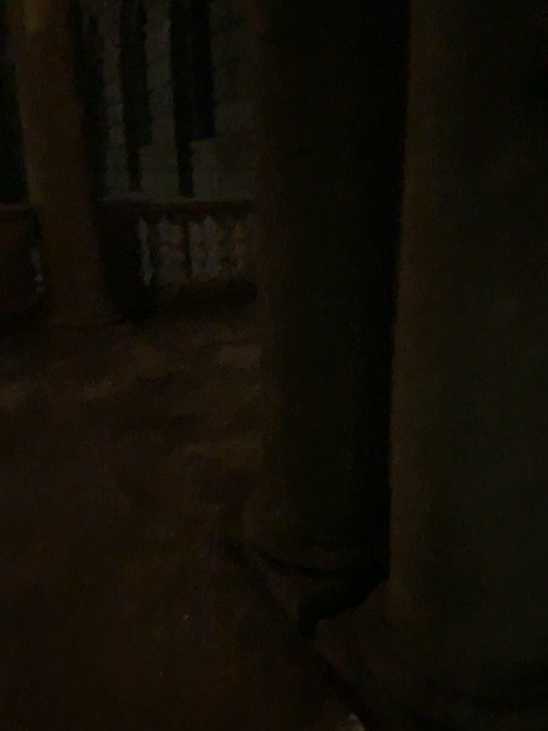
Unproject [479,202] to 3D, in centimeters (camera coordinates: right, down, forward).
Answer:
(36, -29, 112)

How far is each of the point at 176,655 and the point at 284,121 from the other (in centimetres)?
148

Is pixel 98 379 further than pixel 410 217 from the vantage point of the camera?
Yes

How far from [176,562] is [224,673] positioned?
538 millimetres

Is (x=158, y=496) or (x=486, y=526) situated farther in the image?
(x=158, y=496)

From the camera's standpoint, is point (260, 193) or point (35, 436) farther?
point (35, 436)

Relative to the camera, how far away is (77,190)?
15.6 ft

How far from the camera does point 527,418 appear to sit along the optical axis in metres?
1.21

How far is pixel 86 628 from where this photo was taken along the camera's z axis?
6.23 feet

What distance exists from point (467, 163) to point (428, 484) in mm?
636

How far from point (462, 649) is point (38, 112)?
4.47 metres

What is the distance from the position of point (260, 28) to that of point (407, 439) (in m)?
1.10

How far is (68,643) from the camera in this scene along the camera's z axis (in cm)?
184

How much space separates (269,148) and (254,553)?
124 centimetres

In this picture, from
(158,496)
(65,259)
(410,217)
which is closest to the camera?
(410,217)

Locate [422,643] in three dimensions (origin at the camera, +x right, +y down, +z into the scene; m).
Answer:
(0.33, 0.62, 1.43)

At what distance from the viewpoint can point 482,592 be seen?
1.33 metres

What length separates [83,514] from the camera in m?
2.53

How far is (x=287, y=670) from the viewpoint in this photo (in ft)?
5.72

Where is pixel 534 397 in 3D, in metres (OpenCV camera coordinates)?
(0.49, 0.06, 1.19)

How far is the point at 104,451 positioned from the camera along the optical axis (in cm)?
312

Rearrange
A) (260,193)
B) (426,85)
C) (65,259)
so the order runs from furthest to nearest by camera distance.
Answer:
1. (65,259)
2. (260,193)
3. (426,85)

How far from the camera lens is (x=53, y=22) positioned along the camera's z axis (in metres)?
4.41
